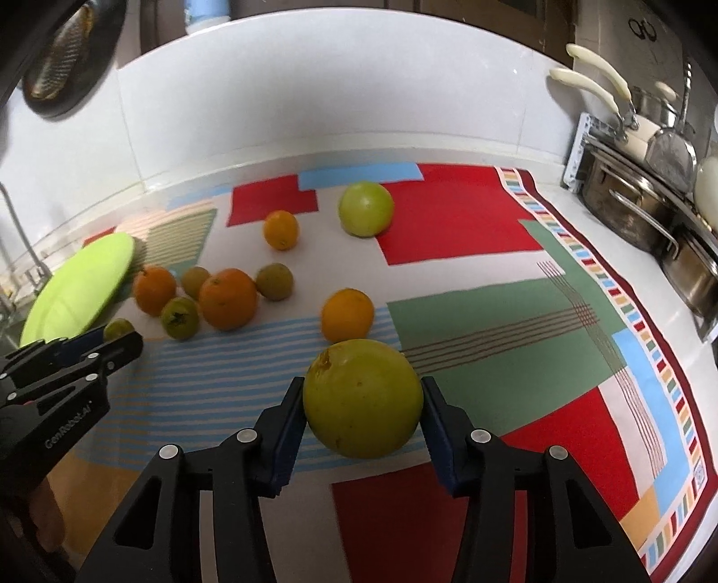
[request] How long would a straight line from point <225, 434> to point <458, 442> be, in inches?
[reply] Best guess: 4.8 in.
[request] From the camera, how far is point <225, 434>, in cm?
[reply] That's 12.7 cm.
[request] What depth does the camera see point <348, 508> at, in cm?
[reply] The camera is 10.6 cm from point <348, 508>.
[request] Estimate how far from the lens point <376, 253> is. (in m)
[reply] The camera is 0.231 m from point <376, 253>.
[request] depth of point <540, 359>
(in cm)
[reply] Somewhere near 15.9 cm.
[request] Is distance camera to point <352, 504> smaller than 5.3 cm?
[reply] no
